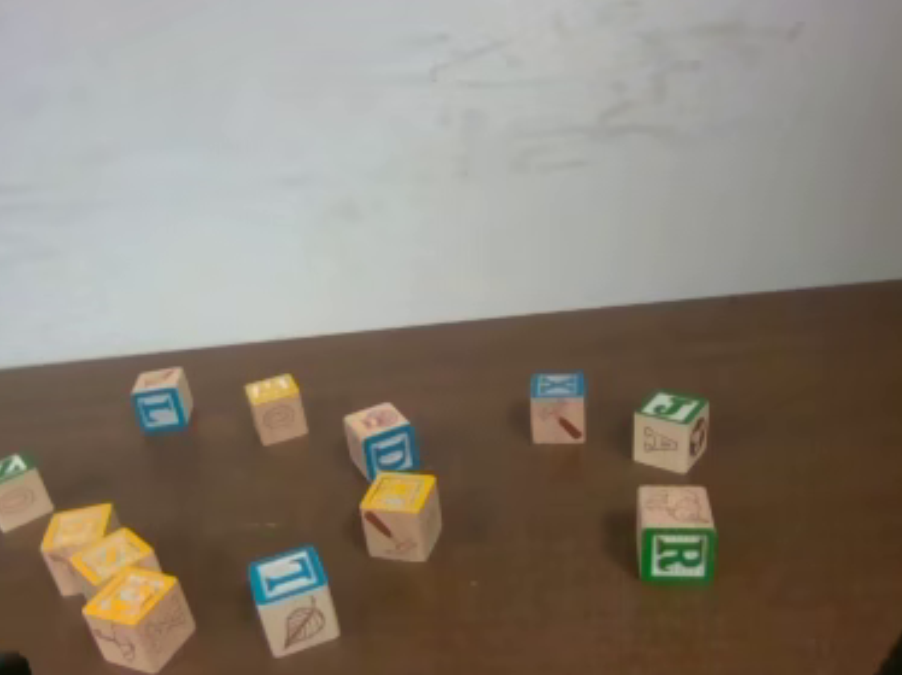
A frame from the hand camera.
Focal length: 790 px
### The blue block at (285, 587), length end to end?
0.040 meters end to end.

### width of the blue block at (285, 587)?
It's about 0.028 meters across.

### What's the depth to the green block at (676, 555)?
Looks like 0.336 meters.

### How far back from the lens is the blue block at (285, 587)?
About 0.328 meters from the camera.

